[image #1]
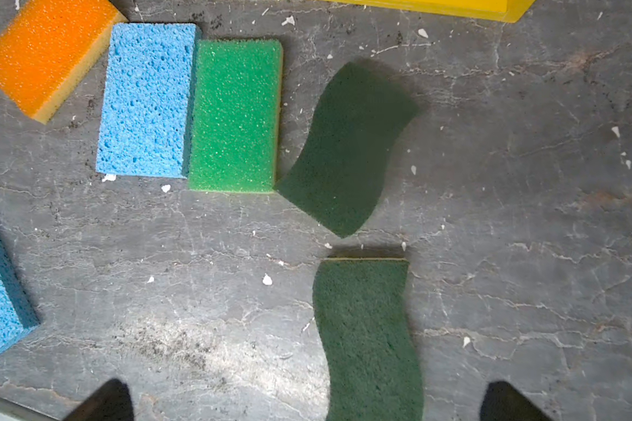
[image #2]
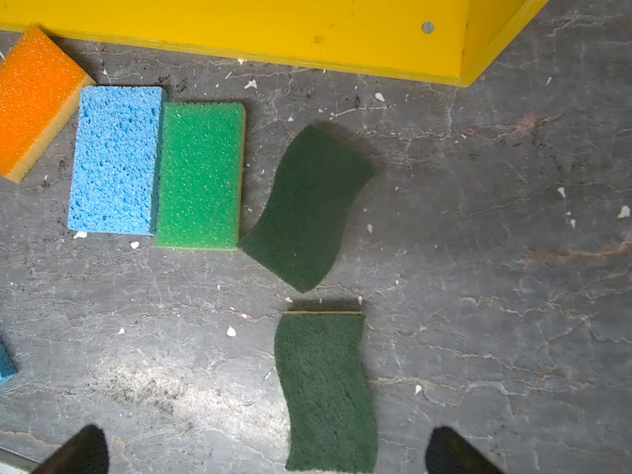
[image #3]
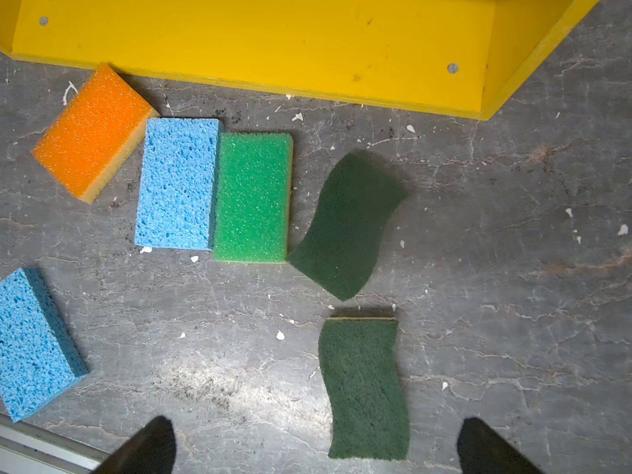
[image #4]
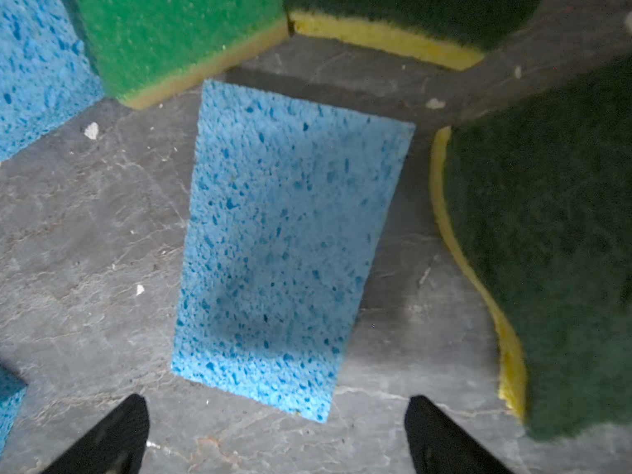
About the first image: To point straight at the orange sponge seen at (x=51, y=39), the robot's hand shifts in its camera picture up.
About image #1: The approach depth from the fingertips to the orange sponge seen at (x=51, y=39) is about 10.8 in.
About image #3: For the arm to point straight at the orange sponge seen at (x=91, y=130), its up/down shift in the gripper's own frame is 2.4 in up.
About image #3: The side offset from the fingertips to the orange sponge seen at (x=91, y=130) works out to 8.7 in left.
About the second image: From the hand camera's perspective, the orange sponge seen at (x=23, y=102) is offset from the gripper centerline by 2.4 in up.
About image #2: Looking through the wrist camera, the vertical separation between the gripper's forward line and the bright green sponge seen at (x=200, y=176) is 0.4 in up.
